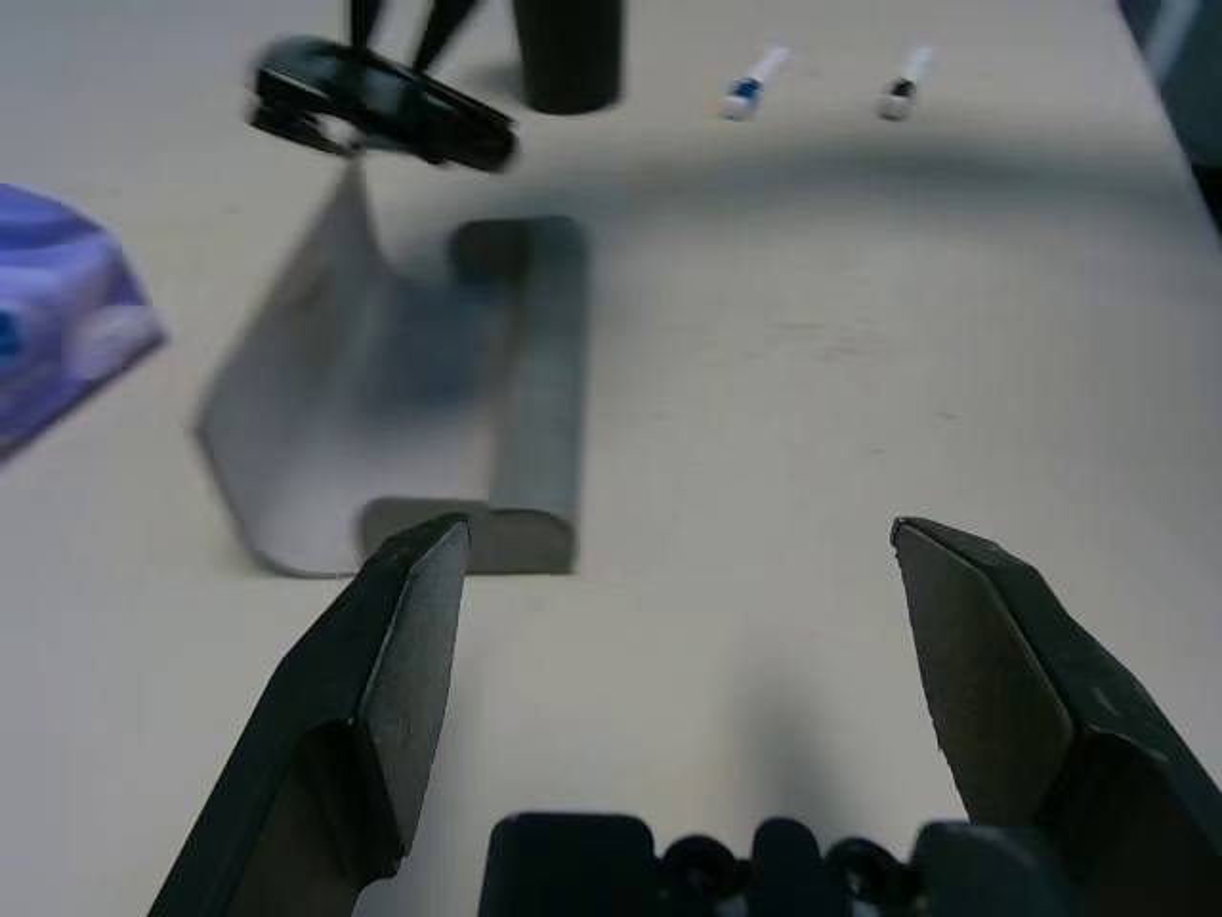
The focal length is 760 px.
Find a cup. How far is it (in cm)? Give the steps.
Position in the image: (568, 48)
Edge pixels: (522, 58), (621, 58)
Size in pixels = 621 - 522 = 99 px
Actual size ≈ 5.5 cm
Depth = focal length · actual size / size in pixels = 760 · 5.5 / 99 = 42.2 cm
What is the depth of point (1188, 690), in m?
0.163
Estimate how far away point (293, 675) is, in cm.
8.2
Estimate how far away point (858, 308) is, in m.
0.275
